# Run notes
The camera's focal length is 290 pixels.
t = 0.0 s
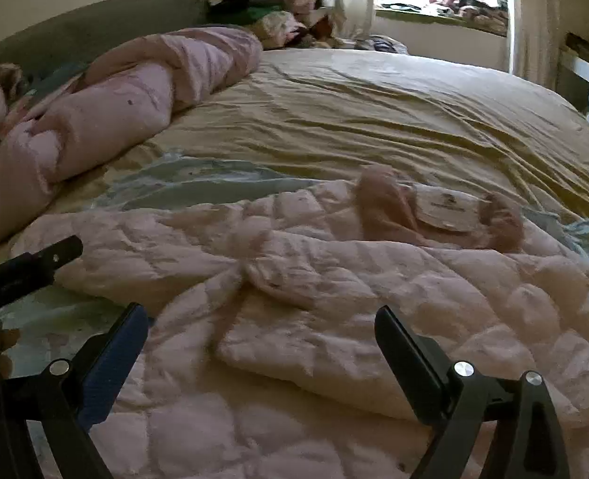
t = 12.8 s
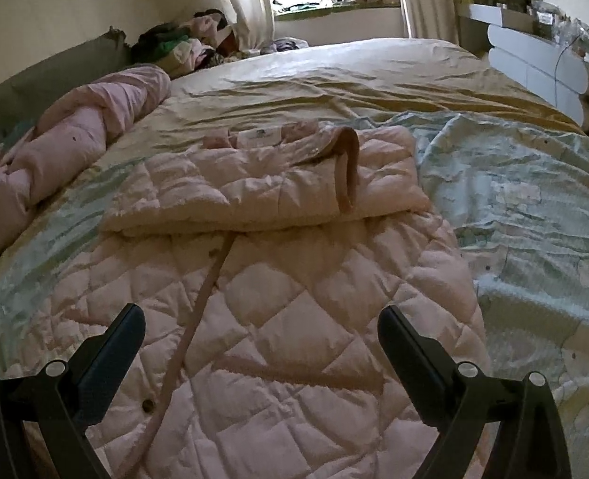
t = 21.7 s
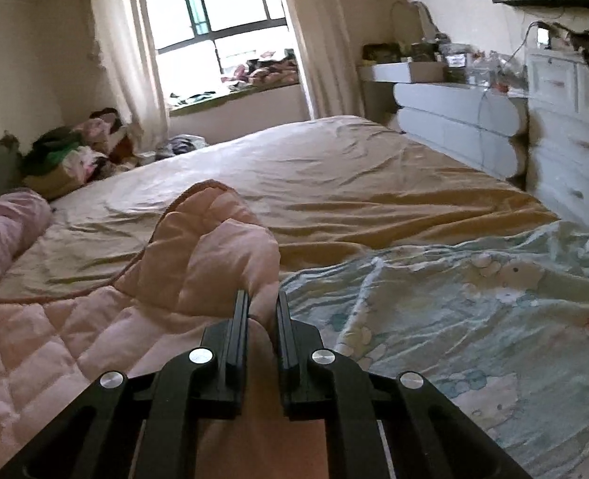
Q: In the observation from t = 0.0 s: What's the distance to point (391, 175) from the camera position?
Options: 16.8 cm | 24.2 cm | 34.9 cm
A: 34.9 cm
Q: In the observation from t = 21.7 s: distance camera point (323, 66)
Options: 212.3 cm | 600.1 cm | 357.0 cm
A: 212.3 cm
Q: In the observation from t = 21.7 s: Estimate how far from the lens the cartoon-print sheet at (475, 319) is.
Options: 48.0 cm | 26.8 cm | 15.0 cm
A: 26.8 cm
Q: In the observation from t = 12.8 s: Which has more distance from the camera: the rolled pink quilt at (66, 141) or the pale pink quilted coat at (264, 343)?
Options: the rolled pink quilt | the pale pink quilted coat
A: the rolled pink quilt
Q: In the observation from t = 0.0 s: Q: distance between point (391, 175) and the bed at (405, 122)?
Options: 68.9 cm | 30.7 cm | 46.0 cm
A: 30.7 cm
